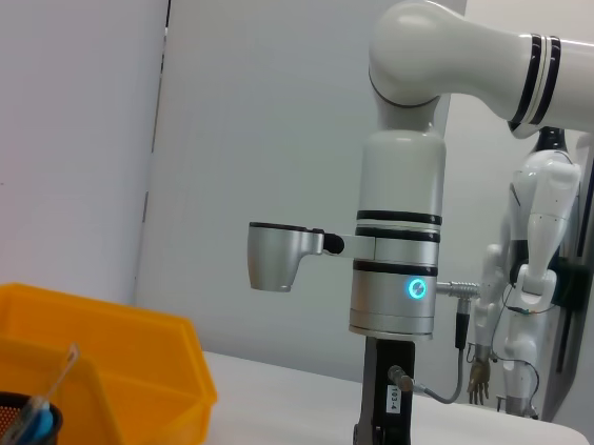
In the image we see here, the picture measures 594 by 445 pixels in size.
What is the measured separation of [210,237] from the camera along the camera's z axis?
2.901 feet

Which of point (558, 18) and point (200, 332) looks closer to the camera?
point (200, 332)

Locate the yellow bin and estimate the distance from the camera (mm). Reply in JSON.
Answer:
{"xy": [123, 359], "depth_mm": 549}

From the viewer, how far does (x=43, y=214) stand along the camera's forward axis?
2.184 ft

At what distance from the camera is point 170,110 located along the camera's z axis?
0.89 m

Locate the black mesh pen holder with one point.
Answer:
(6, 432)

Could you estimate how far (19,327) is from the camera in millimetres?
577

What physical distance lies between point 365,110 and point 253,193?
18.6 centimetres

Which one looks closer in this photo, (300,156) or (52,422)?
(52,422)

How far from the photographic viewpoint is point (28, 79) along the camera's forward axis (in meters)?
0.61

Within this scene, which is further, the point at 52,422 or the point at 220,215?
the point at 220,215

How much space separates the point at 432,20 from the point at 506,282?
178.3cm

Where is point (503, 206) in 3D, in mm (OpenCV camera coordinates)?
(723, -55, 2257)

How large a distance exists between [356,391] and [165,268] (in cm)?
31.4

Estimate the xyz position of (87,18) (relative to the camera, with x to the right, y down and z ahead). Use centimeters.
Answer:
(-22.4, -22.0, 69.5)

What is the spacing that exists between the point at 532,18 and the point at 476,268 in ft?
2.88

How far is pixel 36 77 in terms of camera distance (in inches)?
24.48

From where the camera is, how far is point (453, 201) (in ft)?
7.57

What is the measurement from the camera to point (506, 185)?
2.25 m
